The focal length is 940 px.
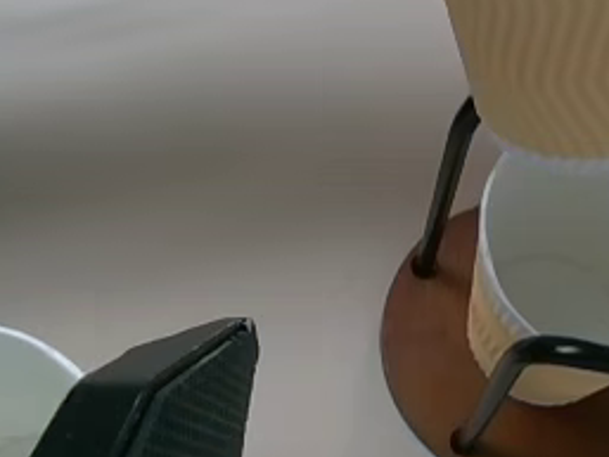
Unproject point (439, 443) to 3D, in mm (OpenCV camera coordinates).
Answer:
(45, 73, 311)

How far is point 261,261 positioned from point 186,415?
262mm

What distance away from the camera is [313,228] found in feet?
1.143

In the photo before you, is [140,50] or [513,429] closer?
[513,429]

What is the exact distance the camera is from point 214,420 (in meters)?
0.090

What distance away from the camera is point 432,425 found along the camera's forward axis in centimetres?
31.3

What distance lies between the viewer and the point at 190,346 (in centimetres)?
9.1

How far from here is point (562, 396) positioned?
297 millimetres

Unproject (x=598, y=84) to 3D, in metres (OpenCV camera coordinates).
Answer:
(0.058, -0.029, 0.179)

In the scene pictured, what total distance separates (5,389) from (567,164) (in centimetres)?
16.3

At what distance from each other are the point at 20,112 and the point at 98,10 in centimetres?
5.2

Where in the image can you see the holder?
(534, 394)

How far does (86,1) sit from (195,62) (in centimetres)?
5.1

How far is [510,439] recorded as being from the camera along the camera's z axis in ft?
1.023

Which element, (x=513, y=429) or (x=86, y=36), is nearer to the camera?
(x=513, y=429)

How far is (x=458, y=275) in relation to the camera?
33.3 cm

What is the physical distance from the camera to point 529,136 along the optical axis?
0.201m
